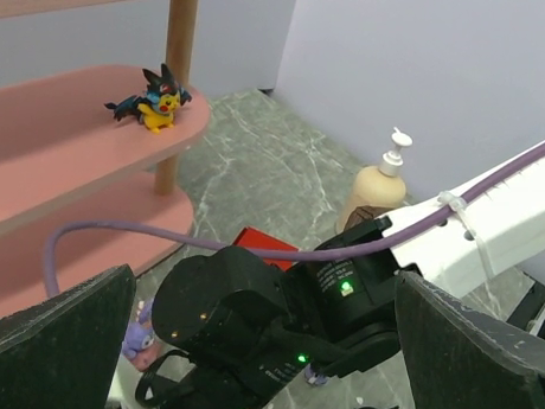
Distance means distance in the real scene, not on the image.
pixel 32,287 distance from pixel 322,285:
364 mm
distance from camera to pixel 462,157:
837 mm
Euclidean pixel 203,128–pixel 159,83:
79 mm
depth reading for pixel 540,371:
69 mm
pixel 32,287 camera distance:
511 mm
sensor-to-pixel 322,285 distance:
305 mm
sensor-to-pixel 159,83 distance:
463 mm
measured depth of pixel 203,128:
526 mm
